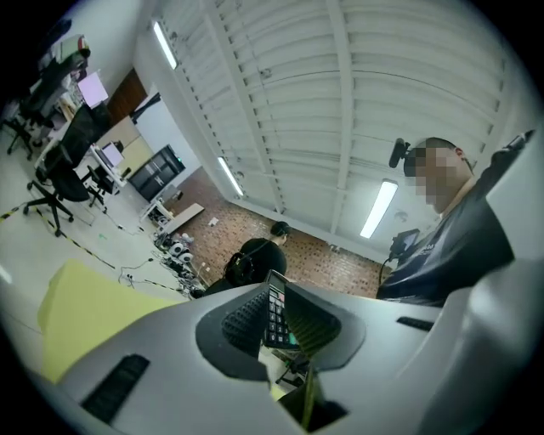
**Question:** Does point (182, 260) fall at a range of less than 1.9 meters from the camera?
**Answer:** No

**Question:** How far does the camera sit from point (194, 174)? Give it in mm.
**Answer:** 7280

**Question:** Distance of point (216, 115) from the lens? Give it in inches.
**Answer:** 84.4

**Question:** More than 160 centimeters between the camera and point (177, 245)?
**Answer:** Yes

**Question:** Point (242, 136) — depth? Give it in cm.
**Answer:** 231.0

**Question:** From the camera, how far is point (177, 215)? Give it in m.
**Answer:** 4.883

